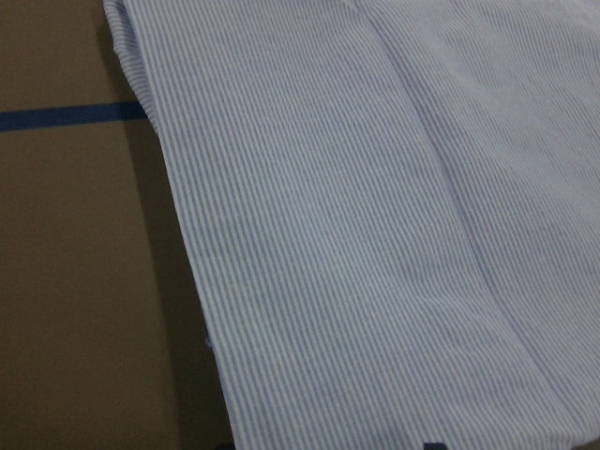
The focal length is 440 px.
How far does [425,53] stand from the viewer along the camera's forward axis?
0.794 feet

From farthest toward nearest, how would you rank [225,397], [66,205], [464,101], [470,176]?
1. [464,101]
2. [470,176]
3. [66,205]
4. [225,397]

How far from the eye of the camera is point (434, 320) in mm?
184

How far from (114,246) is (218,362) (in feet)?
0.210

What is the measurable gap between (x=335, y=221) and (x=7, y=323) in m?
0.132

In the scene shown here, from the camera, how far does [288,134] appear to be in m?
0.204

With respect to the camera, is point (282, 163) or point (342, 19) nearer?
point (282, 163)

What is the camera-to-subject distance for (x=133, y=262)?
0.576 feet

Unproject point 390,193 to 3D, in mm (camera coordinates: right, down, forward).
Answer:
(42, -16, 206)

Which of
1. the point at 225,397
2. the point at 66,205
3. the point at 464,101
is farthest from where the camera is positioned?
the point at 464,101

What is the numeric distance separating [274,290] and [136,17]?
5.85 inches

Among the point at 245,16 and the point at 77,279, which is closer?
the point at 77,279

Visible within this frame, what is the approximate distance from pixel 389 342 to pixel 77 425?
11.8 cm

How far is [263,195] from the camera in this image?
0.612ft

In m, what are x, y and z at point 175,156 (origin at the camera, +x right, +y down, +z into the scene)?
(-0.053, -0.031, 0.186)

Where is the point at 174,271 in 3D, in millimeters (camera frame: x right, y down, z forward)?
(-51, 18, 178)

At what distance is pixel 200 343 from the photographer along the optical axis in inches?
6.69

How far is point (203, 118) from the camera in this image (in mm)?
196

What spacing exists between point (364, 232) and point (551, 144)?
137 mm

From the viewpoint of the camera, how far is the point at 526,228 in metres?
0.215

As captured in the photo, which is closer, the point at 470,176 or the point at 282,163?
the point at 282,163

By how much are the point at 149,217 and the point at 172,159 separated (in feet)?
0.087

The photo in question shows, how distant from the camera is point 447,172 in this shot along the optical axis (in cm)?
21.7
